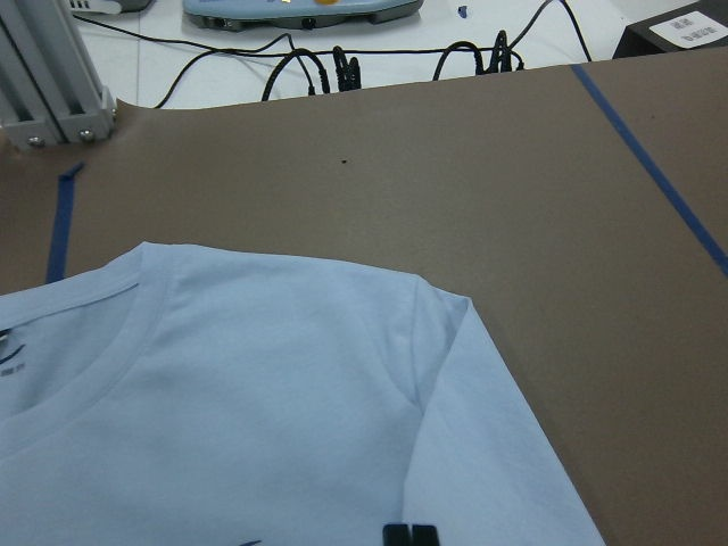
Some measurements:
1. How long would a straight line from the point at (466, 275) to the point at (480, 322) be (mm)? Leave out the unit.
33
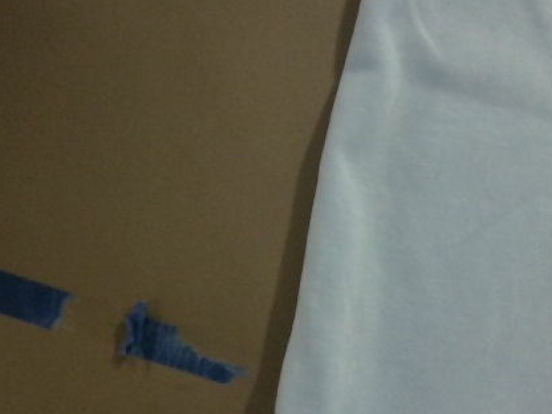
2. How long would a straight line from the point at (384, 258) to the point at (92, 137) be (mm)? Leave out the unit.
86
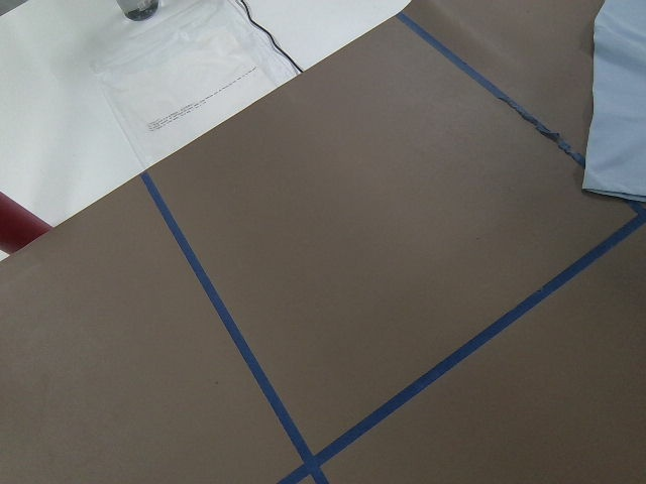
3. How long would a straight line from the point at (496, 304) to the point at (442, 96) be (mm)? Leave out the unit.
263
